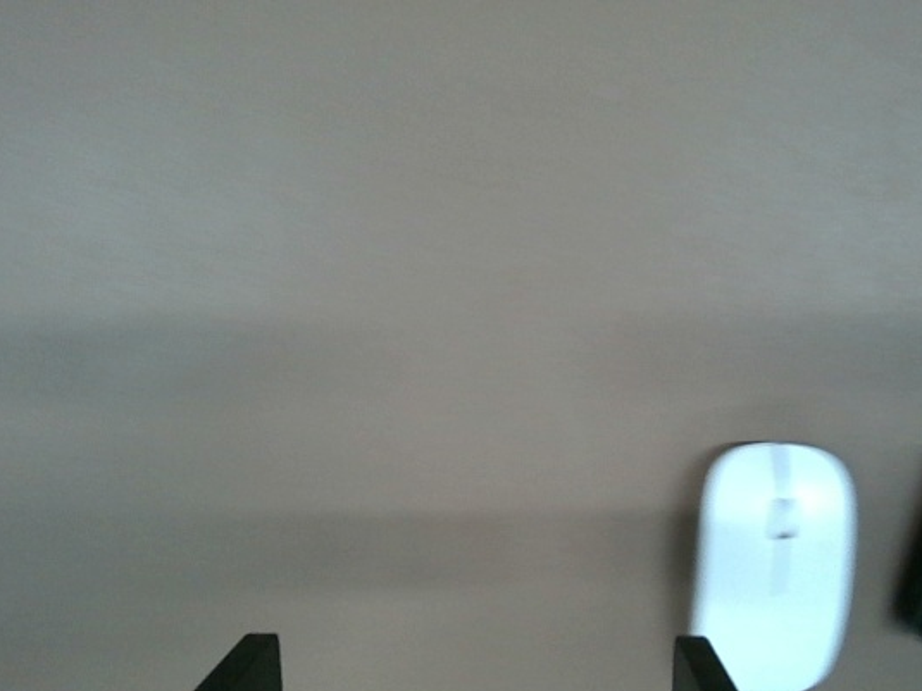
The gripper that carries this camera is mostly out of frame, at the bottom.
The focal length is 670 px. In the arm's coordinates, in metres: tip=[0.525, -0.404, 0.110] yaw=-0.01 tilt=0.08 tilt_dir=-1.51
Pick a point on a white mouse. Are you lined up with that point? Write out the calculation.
White mouse: at (776, 529)
Where the gripper would land: (492, 523)
Gap right in the image ≈ 0.111 m
Gap up in the image ≈ 0.001 m
Image right, in the arm's axes = (cos(yaw), sin(yaw)) = (cos(-0.01), sin(-0.01)) = (1.000, -0.010)
Image up, in the arm's axes = (-sin(yaw), cos(yaw)) = (0.010, 1.000)
Move = gap right × image right + gap up × image up = 0.111 × (1.000, -0.010) + 0.001 × (0.010, 1.000) = (0.111, 0.000) m
Goal = tip + move = (0.525, -0.404) + (0.111, 0.000) = (0.636, -0.404) m
Distance to move = √(0.111² + 0.000²) = 0.111 m
Lined up (within 0.02 m)? 0.111 ≥ 0.02, so no
